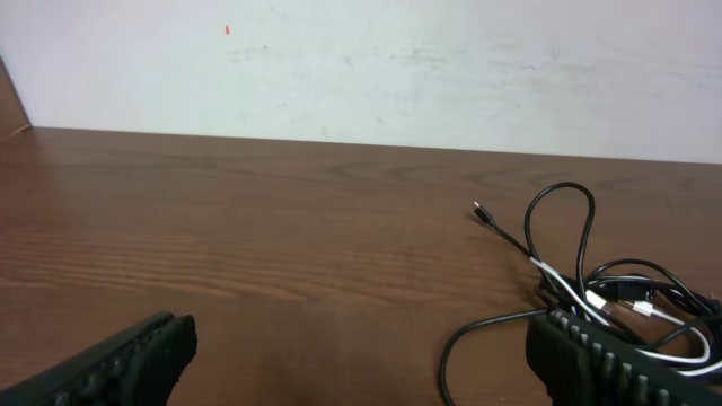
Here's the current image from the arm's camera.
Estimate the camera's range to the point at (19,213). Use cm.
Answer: 40.4 cm.
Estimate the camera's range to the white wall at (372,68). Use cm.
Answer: 55.5 cm.
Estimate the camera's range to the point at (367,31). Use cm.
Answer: 52.8 cm.
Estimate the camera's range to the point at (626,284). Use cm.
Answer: 33.2 cm.
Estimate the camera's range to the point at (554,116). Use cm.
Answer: 59.2 cm.
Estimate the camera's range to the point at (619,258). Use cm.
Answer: 39.4 cm.
